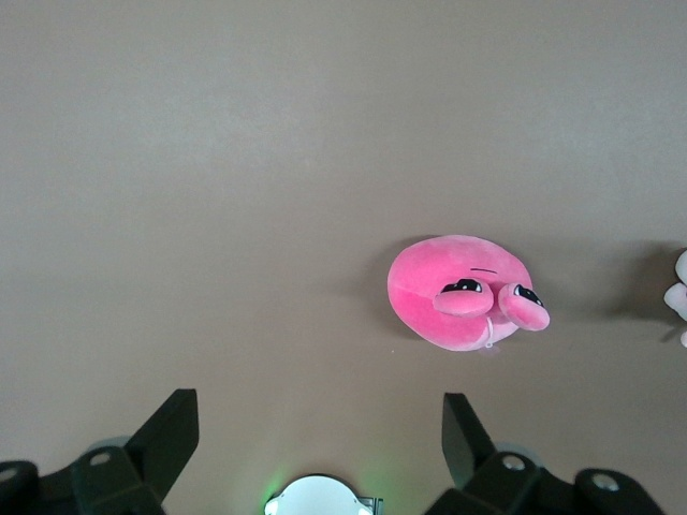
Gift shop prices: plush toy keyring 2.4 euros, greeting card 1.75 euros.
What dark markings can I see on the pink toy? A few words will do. black eye shapes and a thin line
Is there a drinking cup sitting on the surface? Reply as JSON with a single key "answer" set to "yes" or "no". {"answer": "no"}
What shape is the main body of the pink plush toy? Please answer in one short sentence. Its body is a plump, rounded oval.
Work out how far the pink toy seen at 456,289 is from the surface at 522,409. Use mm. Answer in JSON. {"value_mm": 334}
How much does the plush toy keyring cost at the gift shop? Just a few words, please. 2.4 euros
